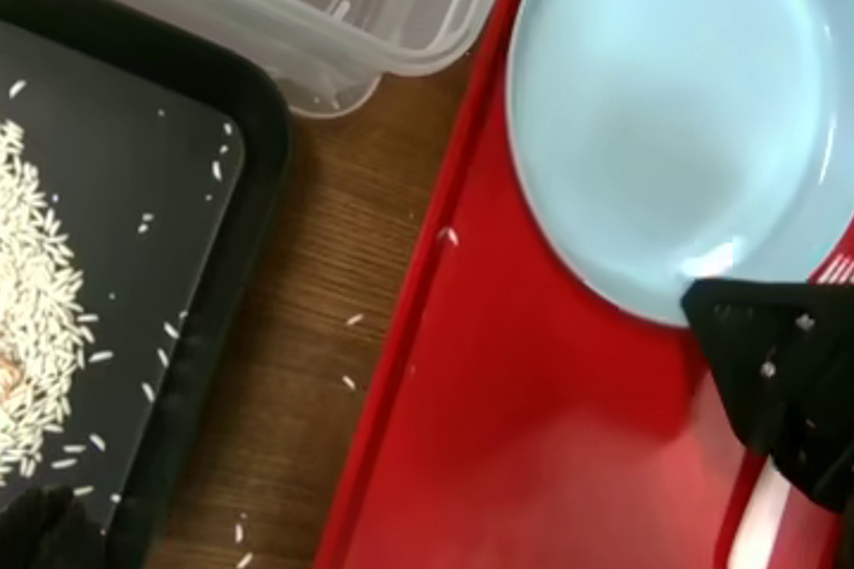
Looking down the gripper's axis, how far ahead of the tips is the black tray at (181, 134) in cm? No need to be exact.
18 centimetres

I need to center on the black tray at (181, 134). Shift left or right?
left

